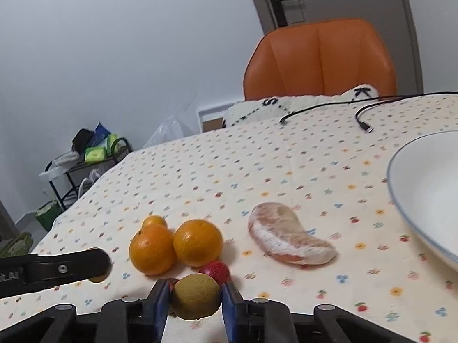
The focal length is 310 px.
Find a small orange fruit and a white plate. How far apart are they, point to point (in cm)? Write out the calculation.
Small orange fruit: pixel (196, 241), depth ≈ 22.8 cm
White plate: pixel (438, 174), depth ≈ 20.9 cm
Gap across the image ≈ 22.1 cm
Depth gap = 22.8 - 20.9 = 1.9 cm
Total distance = √(gap across the image² + depth gap²) = √(22.1² + 1.9²) = 22.2 cm
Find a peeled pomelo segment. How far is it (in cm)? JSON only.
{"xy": [276, 229], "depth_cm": 22.1}
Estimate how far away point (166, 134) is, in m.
1.615
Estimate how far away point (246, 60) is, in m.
1.520
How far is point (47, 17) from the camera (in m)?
1.531
